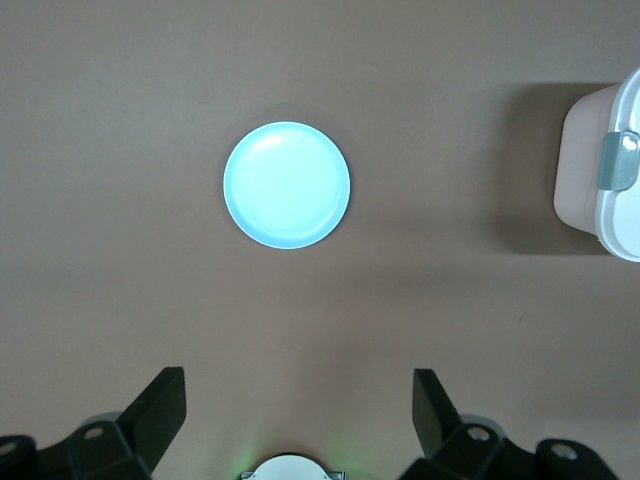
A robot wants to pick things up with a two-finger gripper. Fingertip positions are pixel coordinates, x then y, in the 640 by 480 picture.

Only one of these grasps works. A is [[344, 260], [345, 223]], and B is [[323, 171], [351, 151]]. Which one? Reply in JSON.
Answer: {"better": "B", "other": "misses"}

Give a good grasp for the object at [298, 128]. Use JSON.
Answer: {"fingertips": [[240, 133], [258, 153]]}

